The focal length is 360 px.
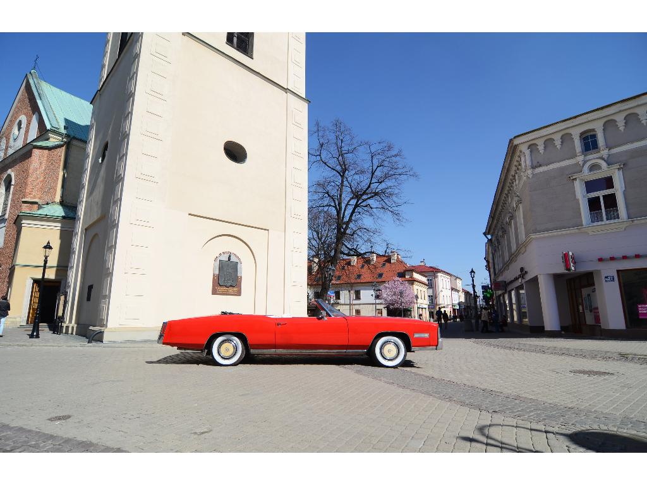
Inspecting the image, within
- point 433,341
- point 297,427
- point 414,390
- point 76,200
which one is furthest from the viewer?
point 76,200

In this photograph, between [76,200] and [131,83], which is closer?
[131,83]

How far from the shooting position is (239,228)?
1414 cm

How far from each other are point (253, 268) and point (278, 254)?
1.27 metres

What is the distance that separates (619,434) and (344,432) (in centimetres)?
254

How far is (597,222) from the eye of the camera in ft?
50.1

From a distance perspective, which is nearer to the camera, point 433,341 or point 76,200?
point 433,341

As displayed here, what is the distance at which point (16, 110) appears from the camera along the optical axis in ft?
88.6

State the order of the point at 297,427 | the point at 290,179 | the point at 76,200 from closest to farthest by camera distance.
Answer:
the point at 297,427
the point at 290,179
the point at 76,200

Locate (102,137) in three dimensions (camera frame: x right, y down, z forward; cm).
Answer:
(-953, -453, 1570)

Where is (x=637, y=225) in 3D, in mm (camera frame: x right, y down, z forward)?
(12399, -685, 14383)

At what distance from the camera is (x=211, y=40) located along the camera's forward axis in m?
14.7

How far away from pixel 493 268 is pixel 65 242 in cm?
3726

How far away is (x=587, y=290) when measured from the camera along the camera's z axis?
16.2 metres

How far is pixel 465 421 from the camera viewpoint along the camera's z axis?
3.75m

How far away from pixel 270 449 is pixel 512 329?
2690 cm

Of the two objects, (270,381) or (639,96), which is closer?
(270,381)

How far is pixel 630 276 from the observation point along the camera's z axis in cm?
1441

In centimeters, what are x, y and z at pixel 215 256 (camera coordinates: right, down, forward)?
(-397, 50, 1338)

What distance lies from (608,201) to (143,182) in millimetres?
18046

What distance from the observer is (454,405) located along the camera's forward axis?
176 inches

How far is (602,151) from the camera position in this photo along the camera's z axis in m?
15.3

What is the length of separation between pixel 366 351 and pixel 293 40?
16.6m
